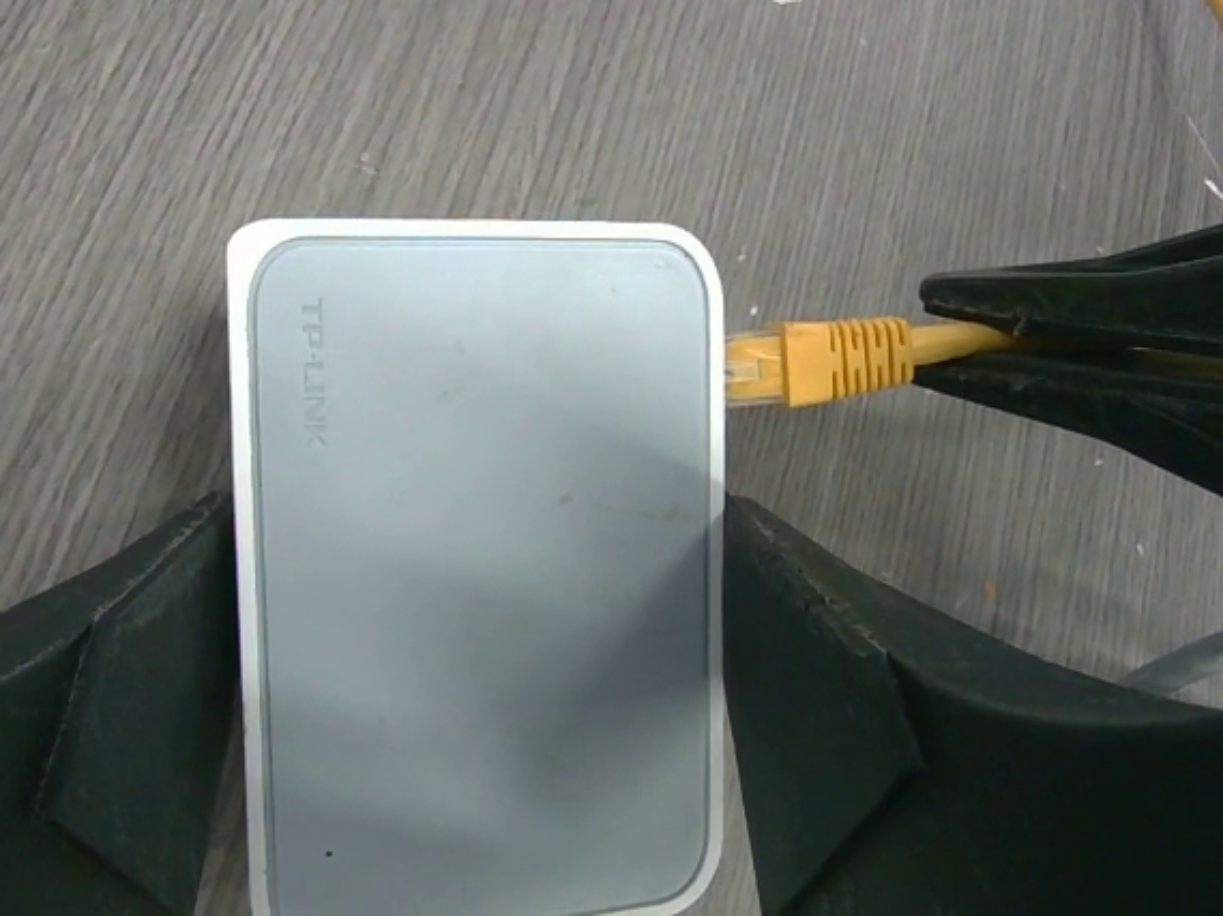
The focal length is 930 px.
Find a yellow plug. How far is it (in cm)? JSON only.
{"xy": [801, 363], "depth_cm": 14.0}
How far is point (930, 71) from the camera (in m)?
0.227
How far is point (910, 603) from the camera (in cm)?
9.5
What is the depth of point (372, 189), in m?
0.171
